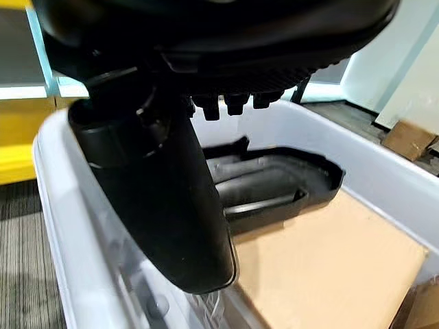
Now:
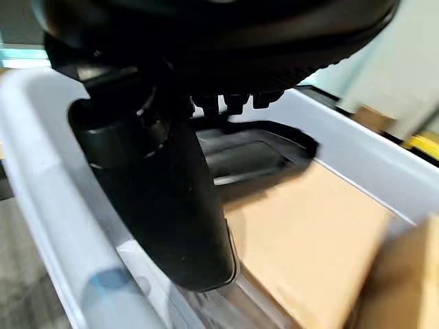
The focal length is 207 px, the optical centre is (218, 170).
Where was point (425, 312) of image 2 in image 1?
out of view
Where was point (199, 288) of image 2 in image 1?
on the gripper
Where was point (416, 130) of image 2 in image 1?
out of view
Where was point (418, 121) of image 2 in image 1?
out of view
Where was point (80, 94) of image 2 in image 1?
hidden
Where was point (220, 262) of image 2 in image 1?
on the gripper
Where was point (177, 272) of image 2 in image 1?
on the gripper
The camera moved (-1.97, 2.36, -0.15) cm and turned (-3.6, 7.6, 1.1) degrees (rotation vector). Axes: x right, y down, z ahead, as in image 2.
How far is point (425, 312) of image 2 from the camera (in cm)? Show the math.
Same point in image 1: out of view, so can't triangulate
Estimated depth ≈ 14.9 cm
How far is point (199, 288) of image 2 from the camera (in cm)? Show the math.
Same point in image 1: it moves with the camera, so can't triangulate
Estimated depth ≈ 9.3 cm
